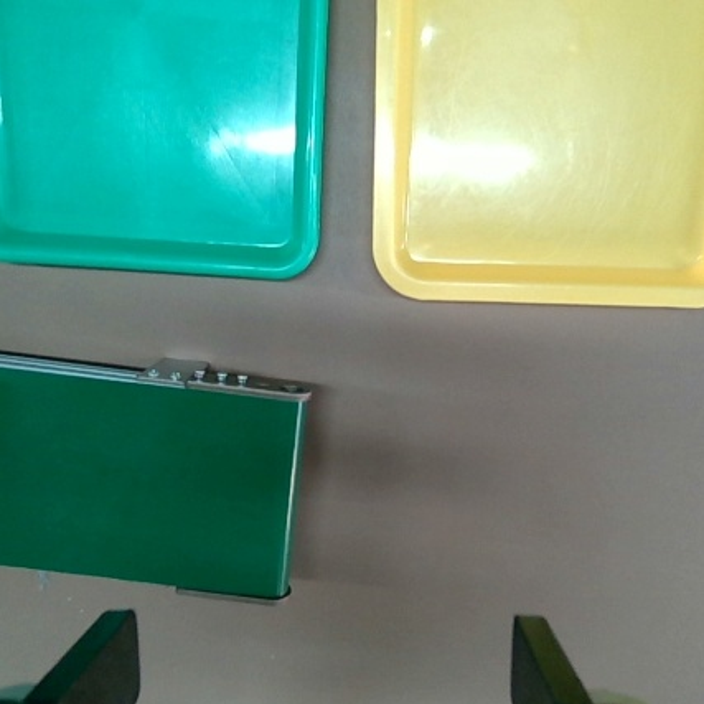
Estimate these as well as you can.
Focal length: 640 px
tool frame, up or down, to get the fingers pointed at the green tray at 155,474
Down.
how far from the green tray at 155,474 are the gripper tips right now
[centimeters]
30.9 cm.
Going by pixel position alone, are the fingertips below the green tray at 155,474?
Yes.
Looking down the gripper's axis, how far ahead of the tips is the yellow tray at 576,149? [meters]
0.304 m.
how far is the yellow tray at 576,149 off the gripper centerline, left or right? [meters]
Right: 0.155 m.
